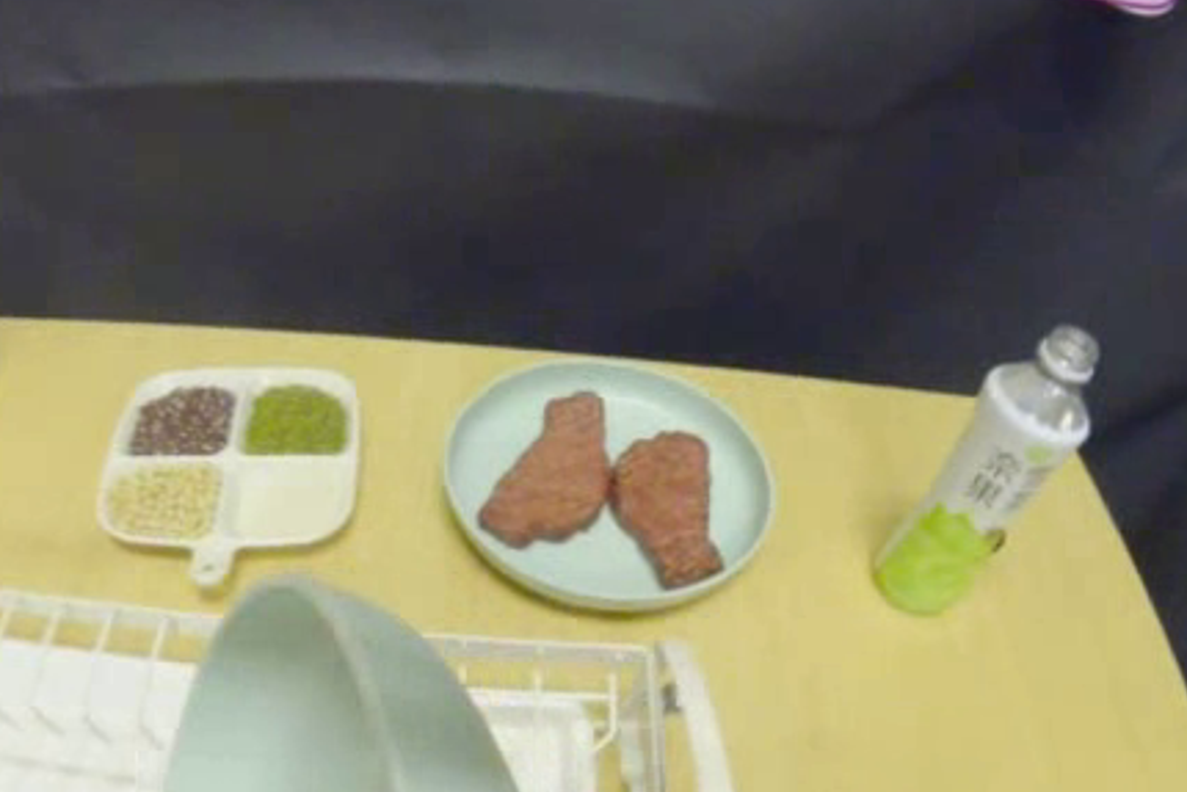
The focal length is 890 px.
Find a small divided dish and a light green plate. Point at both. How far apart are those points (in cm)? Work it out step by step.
Small divided dish: pixel (224, 481), depth ≈ 52.3 cm
Light green plate: pixel (581, 569), depth ≈ 50.9 cm
Difference in the image plane ≈ 22.2 cm
Depth difference = 52.3 - 50.9 = 1.4 cm
Distance = √(difference in the image plane² + depth difference²) = √(22.2² + 1.4²) = 22.2 cm
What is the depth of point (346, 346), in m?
0.657
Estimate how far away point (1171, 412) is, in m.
0.817
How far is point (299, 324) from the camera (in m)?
0.772
